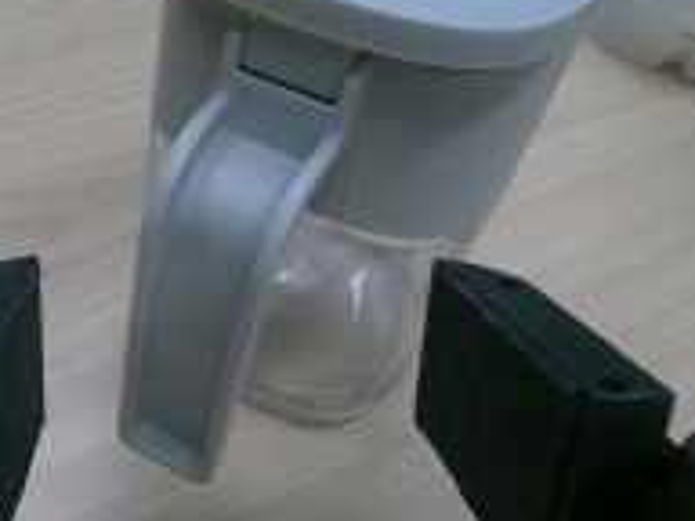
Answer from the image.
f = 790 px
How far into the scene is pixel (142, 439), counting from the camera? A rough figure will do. Maybe 15cm.
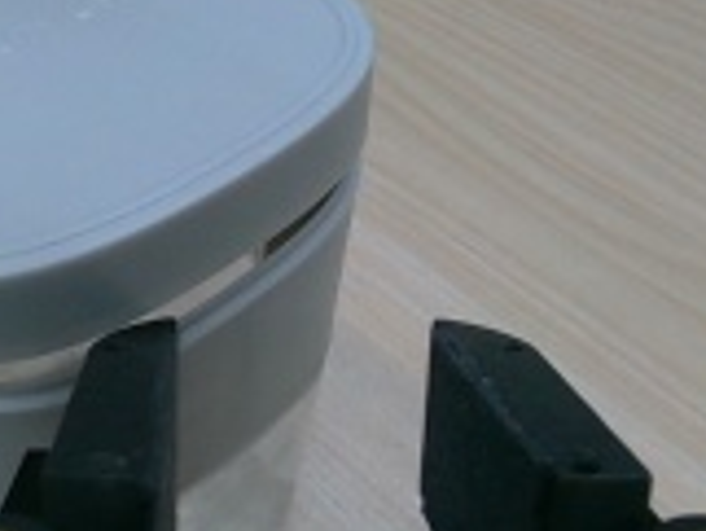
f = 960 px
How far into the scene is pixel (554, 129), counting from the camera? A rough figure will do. Maybe 30cm.
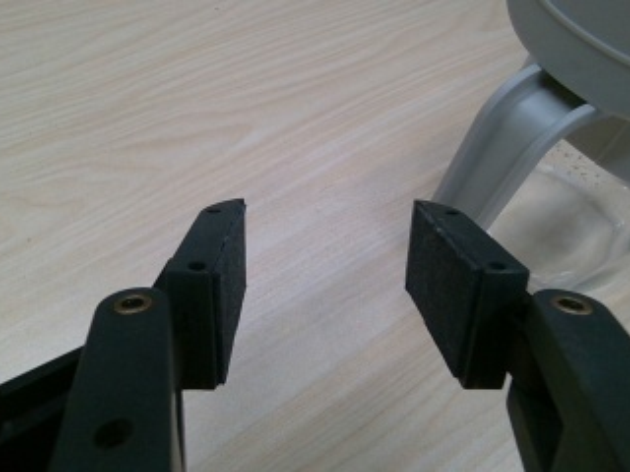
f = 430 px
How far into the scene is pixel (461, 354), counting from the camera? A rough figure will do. Maybe 9cm.
